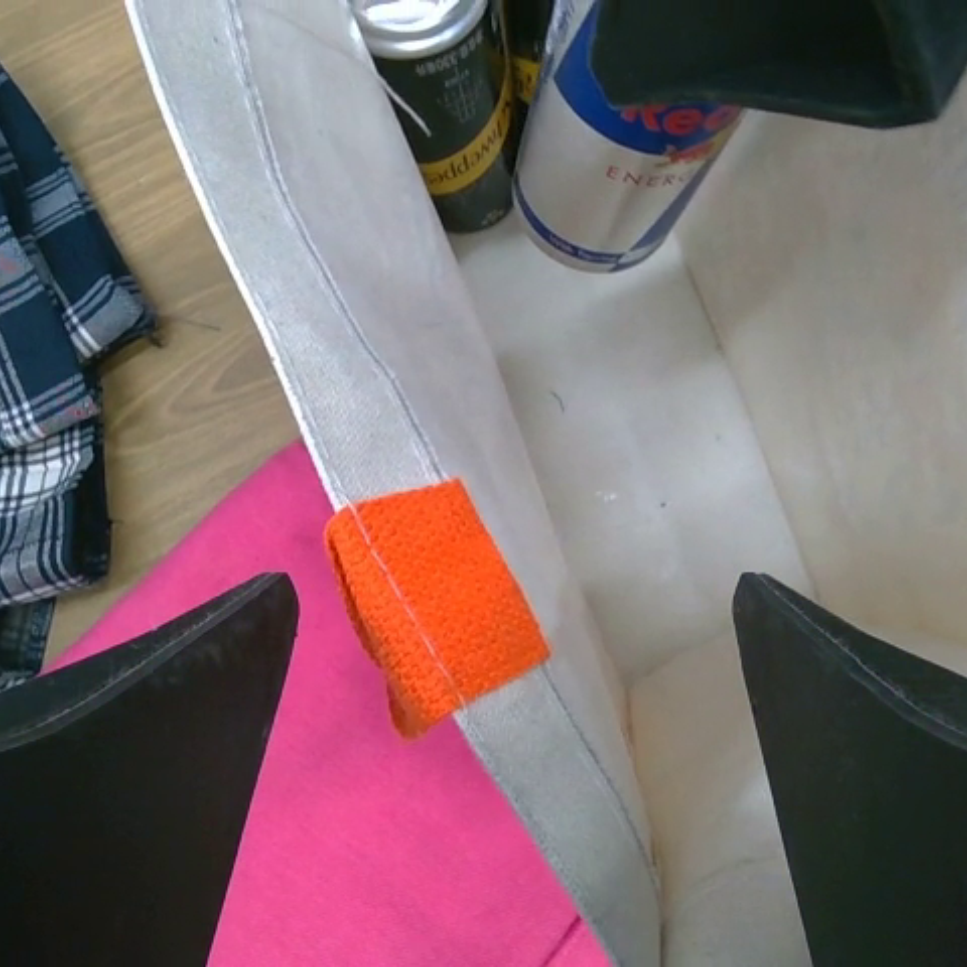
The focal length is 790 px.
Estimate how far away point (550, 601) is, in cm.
16.9
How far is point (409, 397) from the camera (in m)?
0.160
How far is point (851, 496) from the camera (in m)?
0.310
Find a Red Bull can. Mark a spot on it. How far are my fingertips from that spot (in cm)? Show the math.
Where the fingertips would meet: pixel (511, 592), depth ≈ 14.9 cm
Red Bull can: pixel (609, 176), depth ≈ 20.5 cm
Ahead = object depth - fingertip depth = 20.5 - 14.9 = 5.6 cm
Right of the fingertips ≈ 2.3 cm
Down from the fingertips ≈ -10.1 cm
Straight-line distance = √(ahead² + right² + down²) = √(5.6² + 2.3² + (-10.1)²) = 11.8 cm
